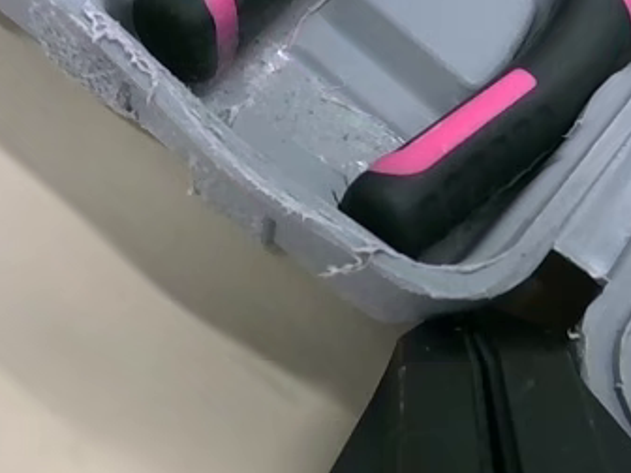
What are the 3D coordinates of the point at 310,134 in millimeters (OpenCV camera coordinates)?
(-1, -14, 100)

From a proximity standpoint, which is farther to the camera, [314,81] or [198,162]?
[314,81]

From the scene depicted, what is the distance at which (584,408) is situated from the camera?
0.065 m

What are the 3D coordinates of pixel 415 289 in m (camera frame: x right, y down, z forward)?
(0.011, 0.006, 0.077)

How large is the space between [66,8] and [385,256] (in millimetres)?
41

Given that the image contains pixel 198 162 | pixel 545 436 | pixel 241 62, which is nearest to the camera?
pixel 545 436

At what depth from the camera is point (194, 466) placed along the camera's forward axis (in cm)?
9.3

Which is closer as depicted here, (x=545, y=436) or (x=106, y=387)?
(x=545, y=436)

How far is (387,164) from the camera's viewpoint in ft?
0.292

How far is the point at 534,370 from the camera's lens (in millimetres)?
68

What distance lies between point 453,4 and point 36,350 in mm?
76

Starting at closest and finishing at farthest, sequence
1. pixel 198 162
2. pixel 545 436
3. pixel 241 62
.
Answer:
pixel 545 436 → pixel 198 162 → pixel 241 62

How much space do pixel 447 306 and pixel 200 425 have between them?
37mm

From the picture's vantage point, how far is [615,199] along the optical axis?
8.4 cm

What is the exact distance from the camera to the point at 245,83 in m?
0.103

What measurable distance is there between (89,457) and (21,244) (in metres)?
0.030

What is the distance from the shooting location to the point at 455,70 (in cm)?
10.6

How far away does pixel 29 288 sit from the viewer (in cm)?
10.1

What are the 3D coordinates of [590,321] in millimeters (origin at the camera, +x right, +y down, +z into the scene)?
(30, 9, 77)

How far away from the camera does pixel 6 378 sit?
3.77 inches

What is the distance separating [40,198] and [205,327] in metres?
0.029

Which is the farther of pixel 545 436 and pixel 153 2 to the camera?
pixel 153 2

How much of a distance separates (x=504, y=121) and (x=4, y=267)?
0.067 meters
